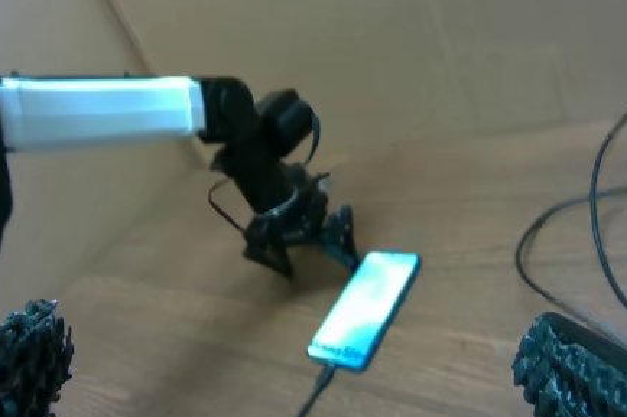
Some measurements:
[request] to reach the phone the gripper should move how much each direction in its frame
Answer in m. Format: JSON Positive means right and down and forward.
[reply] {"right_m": 0.04, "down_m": 0.30, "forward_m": 0.30}
